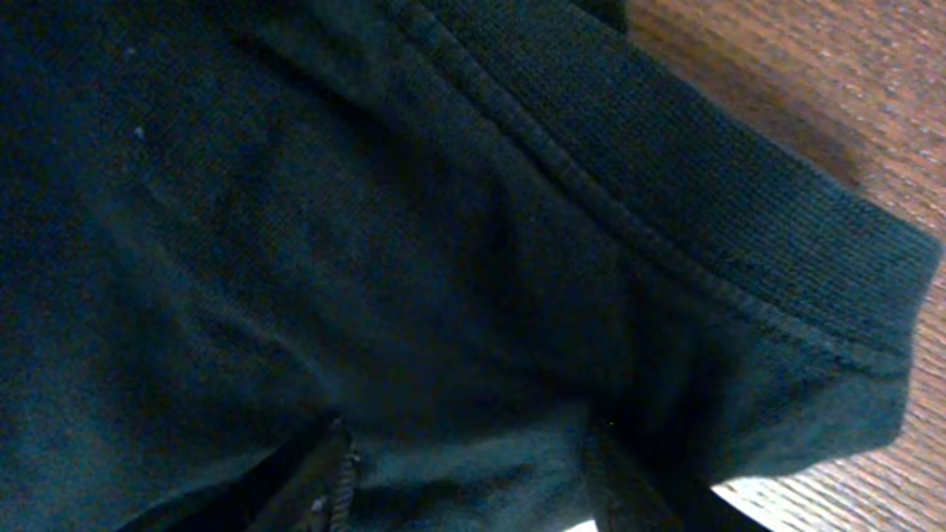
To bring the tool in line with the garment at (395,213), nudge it left.
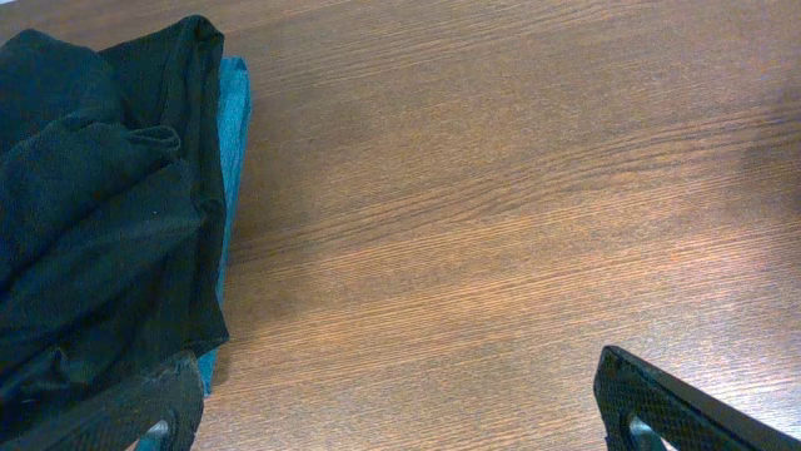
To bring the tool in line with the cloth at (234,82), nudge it left.
